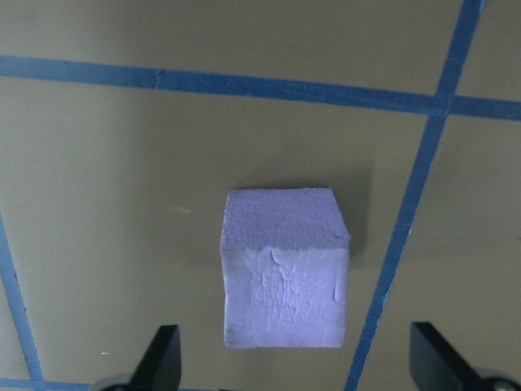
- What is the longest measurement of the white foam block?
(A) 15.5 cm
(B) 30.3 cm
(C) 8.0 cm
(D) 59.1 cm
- C
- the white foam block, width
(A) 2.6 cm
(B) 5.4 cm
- B
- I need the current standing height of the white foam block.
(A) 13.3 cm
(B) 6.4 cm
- B
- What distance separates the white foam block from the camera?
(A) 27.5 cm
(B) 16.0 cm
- B
